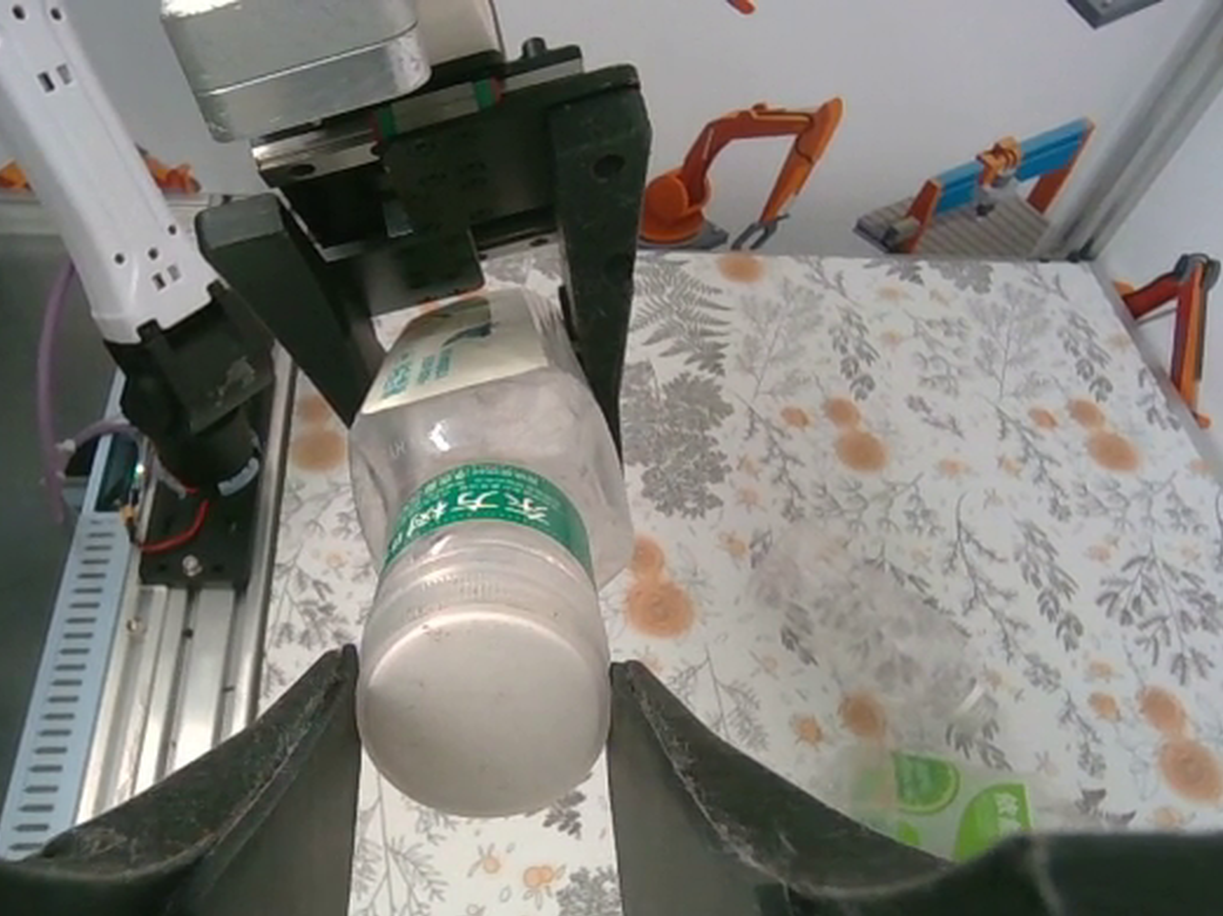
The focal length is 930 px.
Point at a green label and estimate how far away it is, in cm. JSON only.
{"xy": [482, 492], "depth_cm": 16.8}
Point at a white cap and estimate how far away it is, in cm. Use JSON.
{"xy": [482, 710], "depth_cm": 13.7}
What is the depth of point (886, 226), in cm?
88.6
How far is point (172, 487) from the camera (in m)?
0.628
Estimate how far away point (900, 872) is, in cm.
6.7
